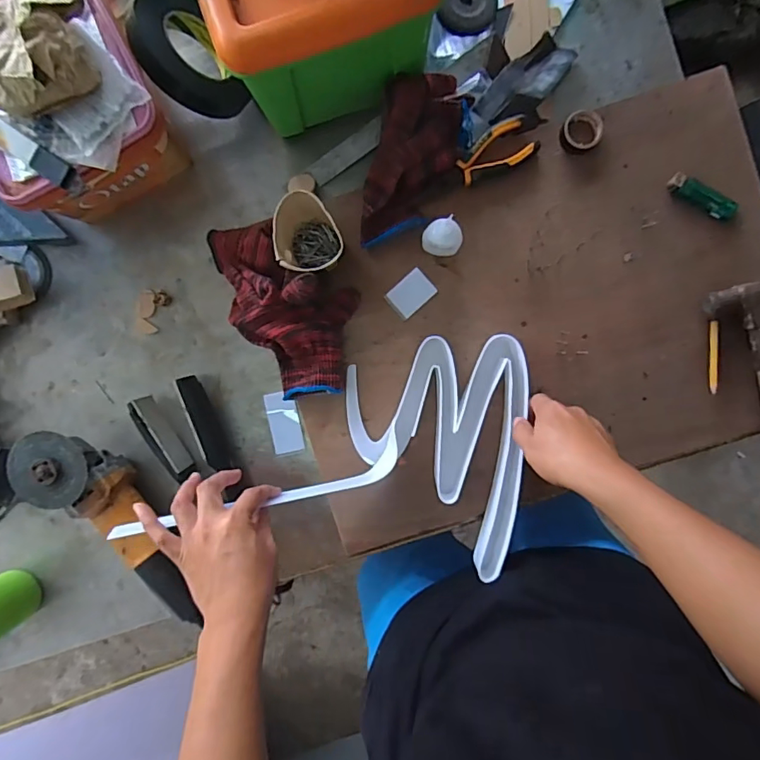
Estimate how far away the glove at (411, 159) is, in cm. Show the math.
Edges: (419, 72), (378, 242)
True span across the view ≈ 20.0 cm
Span in the image = √((419 − 378)² + (242 − 72)²) = 175 px
Focal length ≈ 500 px
Distance = focal length × true span ÷ span in the image = 500 × 20.0 ÷ 175 = 57.1 cm
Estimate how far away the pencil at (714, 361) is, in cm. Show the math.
Edges: (714, 319), (713, 394)
True span across the view ≈ 8.8 cm
Span in the image = √((714 − 713)² + (394 − 319)²) = 75 px
Distance = focal length × true span ÷ span in the image = 500 × 8.8 ÷ 75 = 58.7 cm
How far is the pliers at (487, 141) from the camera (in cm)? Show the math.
Edges: (462, 176), (538, 141)
True span across the view ≈ 9.8 cm
Span in the image = √((538 − 462)² + (176 − 141)²) = 84 px
Distance = focal length × true span ÷ span in the image = 500 × 9.8 ÷ 84 = 58.3 cm
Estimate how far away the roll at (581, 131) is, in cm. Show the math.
Edges: (559, 131), (603, 131)
True span across the view ≈ 5.1 cm
Span in the image = 603 − 559 = 44 px
Distance = focal length × true span ÷ span in the image = 500 × 5.1 ÷ 44 = 58.0 cm
